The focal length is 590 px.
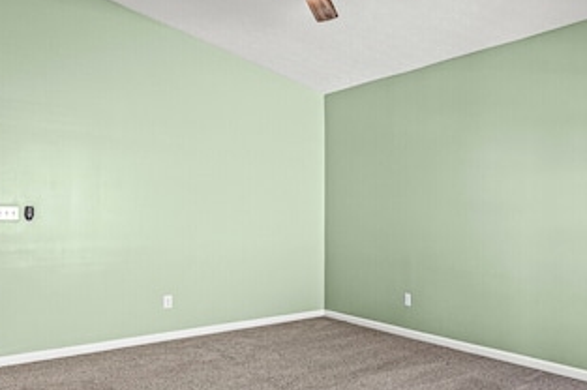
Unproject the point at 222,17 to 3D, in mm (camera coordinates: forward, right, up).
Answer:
(5267, -571, 1512)

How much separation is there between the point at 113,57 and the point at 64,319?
226cm

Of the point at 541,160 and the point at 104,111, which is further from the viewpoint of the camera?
the point at 104,111

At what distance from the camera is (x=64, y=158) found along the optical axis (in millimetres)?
5231

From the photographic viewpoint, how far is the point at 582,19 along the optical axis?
3.90 m

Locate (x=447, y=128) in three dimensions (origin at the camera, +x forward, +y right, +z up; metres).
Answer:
(5.03, 1.37, 0.59)

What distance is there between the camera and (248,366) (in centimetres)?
456

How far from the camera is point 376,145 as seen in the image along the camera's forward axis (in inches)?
230

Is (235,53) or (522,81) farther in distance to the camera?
(235,53)

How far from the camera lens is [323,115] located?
657cm

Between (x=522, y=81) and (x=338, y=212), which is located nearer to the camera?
(x=522, y=81)

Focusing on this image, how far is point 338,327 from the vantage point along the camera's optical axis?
5.88m

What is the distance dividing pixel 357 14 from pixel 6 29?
271 centimetres

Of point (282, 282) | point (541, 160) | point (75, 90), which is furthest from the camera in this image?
point (282, 282)

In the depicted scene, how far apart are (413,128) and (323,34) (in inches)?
46.0

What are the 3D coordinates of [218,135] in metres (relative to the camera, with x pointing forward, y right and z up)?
(5.95, -0.69, 0.57)

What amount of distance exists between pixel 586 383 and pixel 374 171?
288cm

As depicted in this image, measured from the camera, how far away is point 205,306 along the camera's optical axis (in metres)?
5.83

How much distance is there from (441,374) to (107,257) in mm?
3026

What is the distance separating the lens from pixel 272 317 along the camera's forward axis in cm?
619

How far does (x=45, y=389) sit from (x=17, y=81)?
238 cm

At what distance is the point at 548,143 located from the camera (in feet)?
13.6

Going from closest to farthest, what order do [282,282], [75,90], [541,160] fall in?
[541,160]
[75,90]
[282,282]
